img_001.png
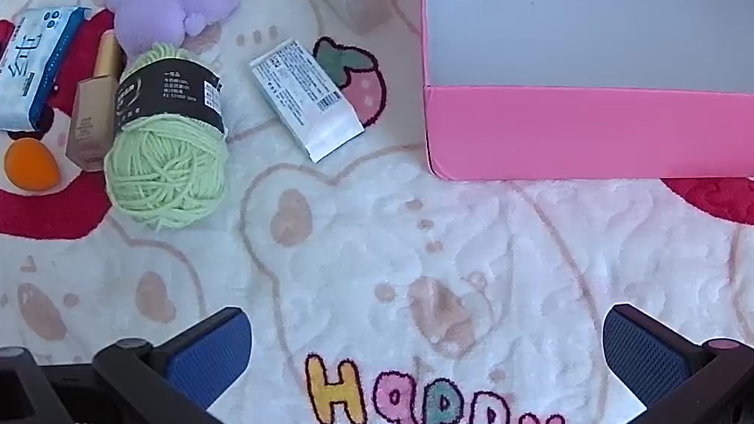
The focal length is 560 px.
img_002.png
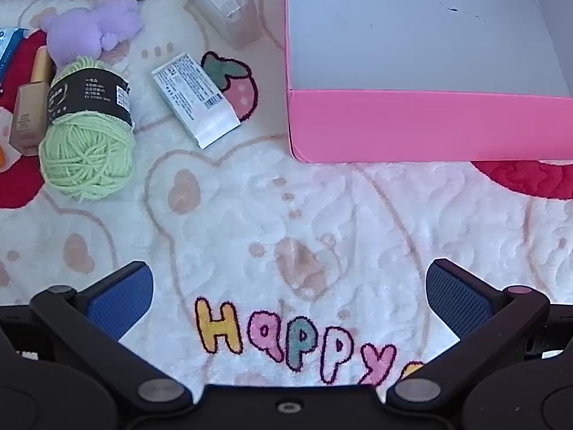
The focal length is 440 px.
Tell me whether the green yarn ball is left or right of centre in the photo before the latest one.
left
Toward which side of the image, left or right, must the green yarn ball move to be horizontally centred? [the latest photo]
right
